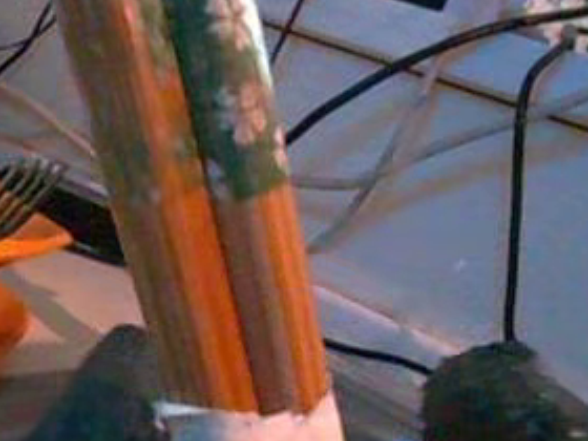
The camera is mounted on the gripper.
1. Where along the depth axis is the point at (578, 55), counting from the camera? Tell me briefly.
Its depth is about 51.2 cm.
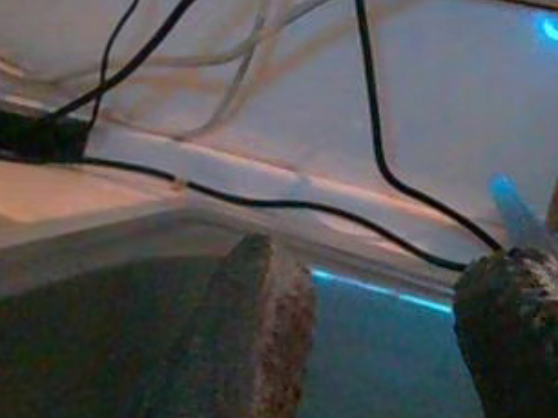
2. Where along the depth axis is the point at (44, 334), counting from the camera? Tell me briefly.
Its depth is about 37.2 cm.
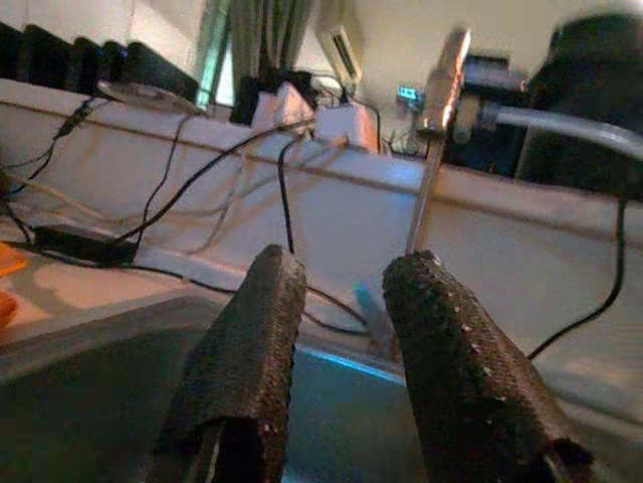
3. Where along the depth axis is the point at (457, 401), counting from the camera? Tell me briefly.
Its depth is about 6.3 cm.
